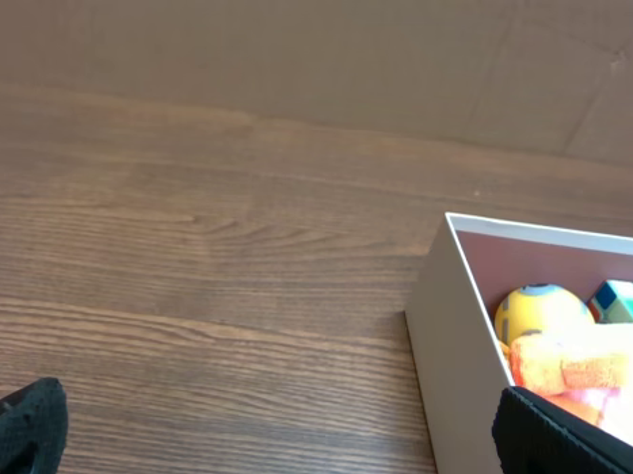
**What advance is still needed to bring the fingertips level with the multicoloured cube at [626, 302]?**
Something like 17.3 cm.

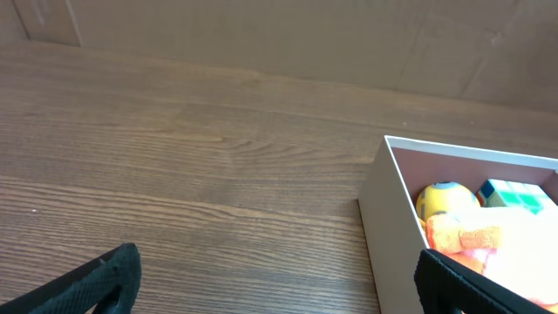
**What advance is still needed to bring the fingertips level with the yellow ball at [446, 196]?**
Something like 16.5 cm.

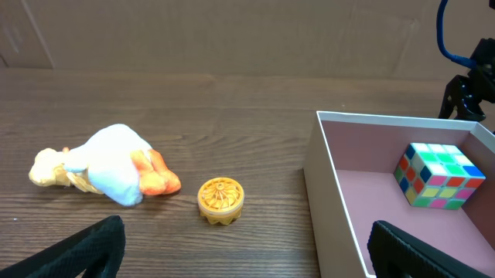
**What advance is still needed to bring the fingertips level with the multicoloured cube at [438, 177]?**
Something like 15.6 cm.

